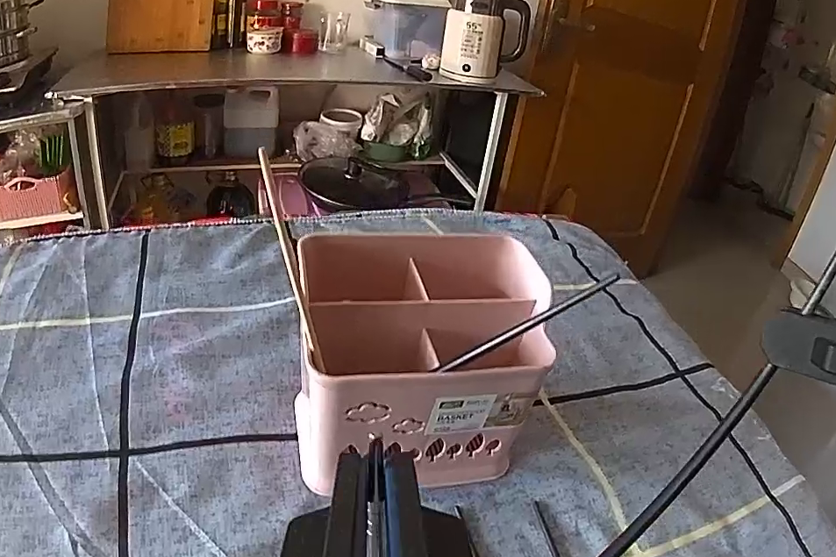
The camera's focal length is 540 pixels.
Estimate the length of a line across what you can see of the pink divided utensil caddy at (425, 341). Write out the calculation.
Actual size ≈ 16.8 cm
Edges: (425, 235), (425, 485)
Size in the image = 485 − 235 = 250 px
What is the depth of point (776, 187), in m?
3.034
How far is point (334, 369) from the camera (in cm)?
32.6
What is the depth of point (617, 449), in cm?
39.6
